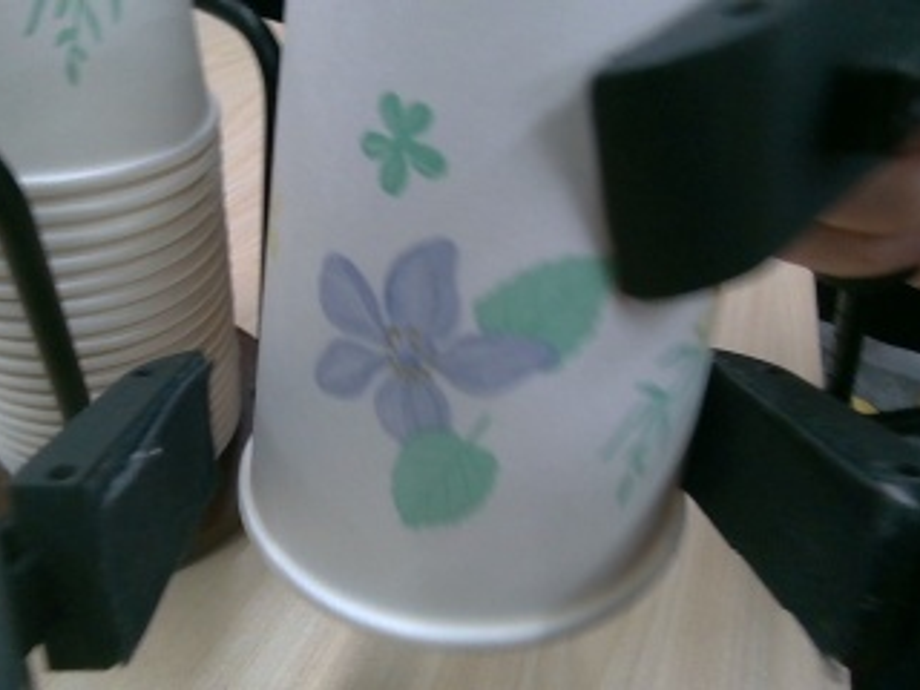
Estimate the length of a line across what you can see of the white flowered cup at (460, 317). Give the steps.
Actual size ≈ 5.2 cm
Edges: (264, 309), (704, 329)
Apparent size = √((704 − 264)² + (329 − 309)²) = 440 px
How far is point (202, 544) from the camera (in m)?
0.17
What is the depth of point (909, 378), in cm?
127.3
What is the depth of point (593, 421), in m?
0.07
